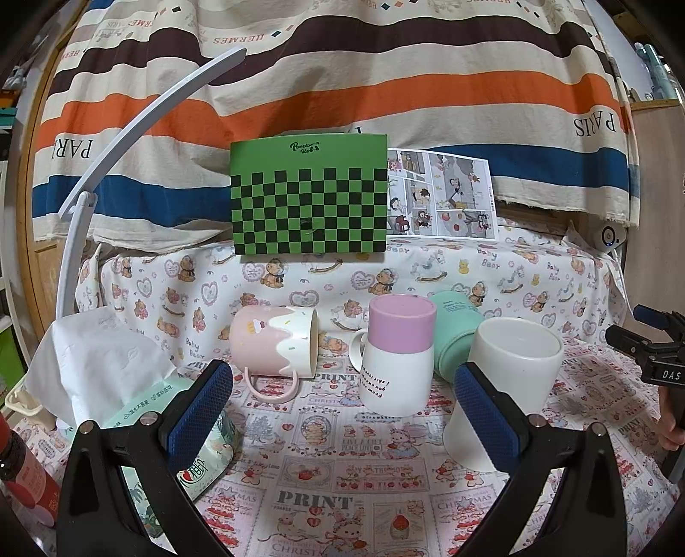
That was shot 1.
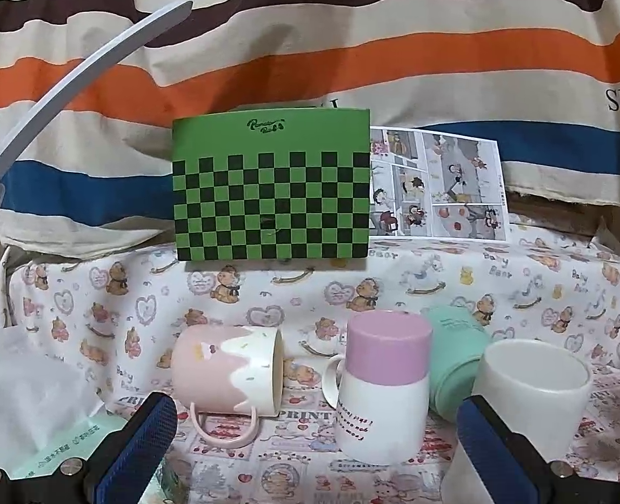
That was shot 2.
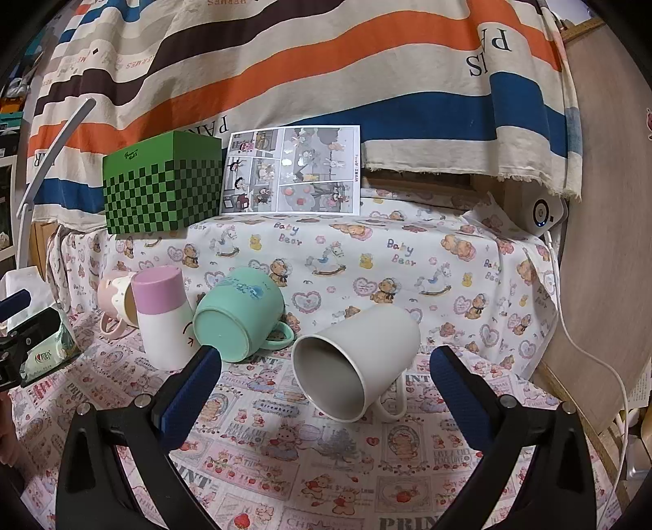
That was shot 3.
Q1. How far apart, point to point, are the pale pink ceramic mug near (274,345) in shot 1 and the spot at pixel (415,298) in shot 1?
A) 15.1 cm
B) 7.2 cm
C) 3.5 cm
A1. A

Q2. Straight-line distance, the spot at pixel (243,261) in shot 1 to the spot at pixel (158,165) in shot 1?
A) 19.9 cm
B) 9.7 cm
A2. A

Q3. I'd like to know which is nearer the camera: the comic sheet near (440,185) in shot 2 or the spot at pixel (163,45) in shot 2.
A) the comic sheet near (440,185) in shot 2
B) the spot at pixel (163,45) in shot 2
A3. B

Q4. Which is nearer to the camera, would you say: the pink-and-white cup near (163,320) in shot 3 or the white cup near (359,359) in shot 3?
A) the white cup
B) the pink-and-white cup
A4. A

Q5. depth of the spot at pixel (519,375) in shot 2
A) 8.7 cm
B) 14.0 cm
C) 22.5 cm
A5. B

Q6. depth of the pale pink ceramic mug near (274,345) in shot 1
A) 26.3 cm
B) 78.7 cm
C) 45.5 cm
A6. A

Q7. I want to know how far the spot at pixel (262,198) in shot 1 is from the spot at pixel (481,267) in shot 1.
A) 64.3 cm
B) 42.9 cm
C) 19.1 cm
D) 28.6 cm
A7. D

